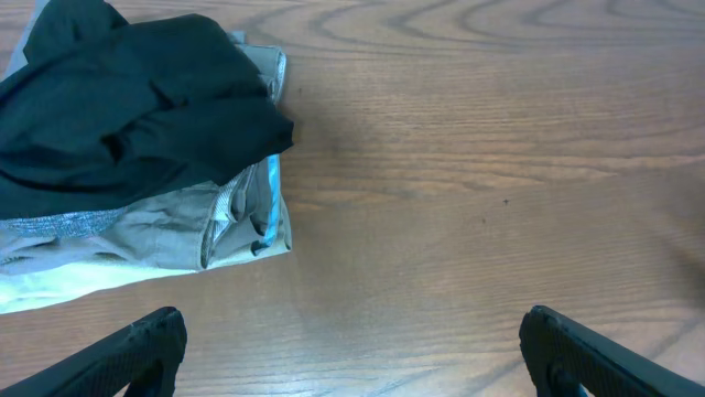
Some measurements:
<question>Up or down, going by the wrist camera, to point the end effector at the black garment at x=140, y=117?</question>
<answer>up</answer>
